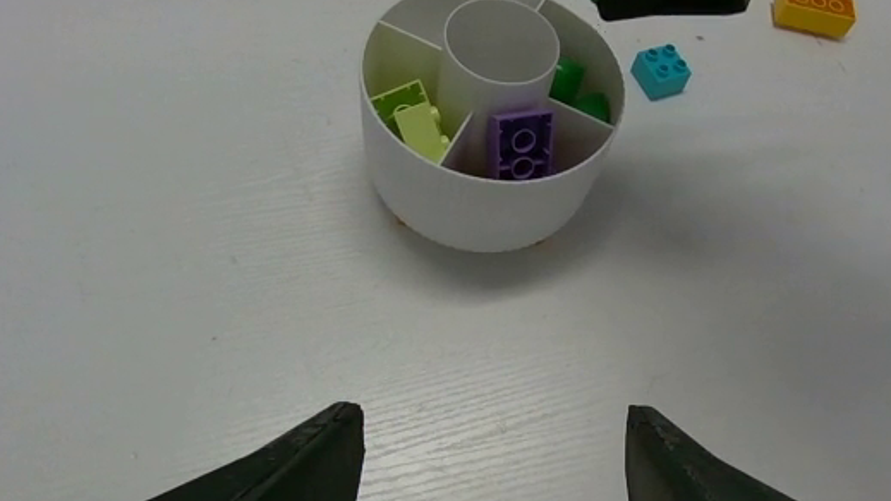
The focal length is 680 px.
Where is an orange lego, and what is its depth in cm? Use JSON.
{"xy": [812, 9], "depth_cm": 55.9}
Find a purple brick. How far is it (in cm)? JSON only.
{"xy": [519, 136], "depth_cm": 36.0}
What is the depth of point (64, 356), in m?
0.367
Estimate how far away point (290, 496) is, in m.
0.103
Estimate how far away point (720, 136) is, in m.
0.513
